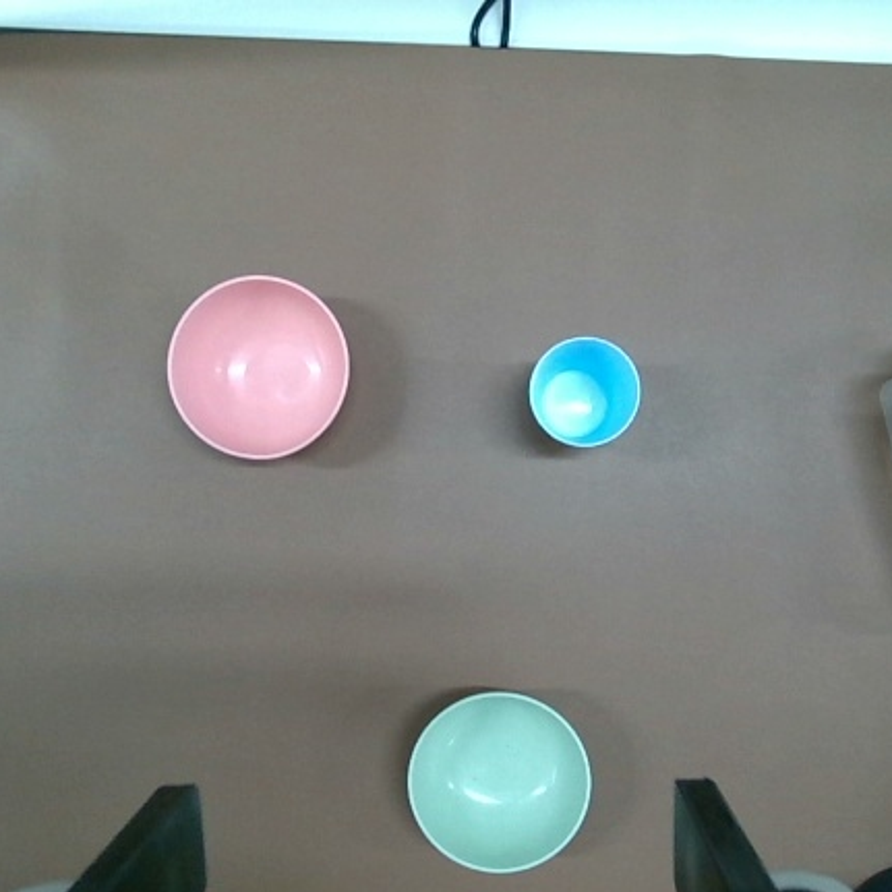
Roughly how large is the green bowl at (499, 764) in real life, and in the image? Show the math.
Real size ≈ 13.9 cm
Edges: (408, 782), (590, 782)
Size in the image = 590 - 408 = 182 px
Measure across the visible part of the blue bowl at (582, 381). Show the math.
Real size ≈ 8.1 cm
Edges: (585, 338), (585, 446)
Size in the image = 446 - 338 = 108 px
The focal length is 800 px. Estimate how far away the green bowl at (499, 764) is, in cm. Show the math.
Depth = focal length × real size / size in the image = 800 × 13.9 / 182 = 61.1 cm
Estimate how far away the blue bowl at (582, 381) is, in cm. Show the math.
Depth = focal length × real size / size in the image = 800 × 8.1 / 108 = 60.0 cm
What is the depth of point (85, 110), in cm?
63.9
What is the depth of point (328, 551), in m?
0.64
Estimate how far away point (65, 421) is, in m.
0.64
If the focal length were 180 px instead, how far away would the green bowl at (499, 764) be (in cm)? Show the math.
Depth = focal length × real size / size in the image = 180 × 13.9 / 182 = 13.7 cm
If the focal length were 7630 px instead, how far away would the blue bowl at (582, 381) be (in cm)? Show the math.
Depth = focal length × real size / size in the image = 7630 × 8.1 / 108 = 572.2 cm
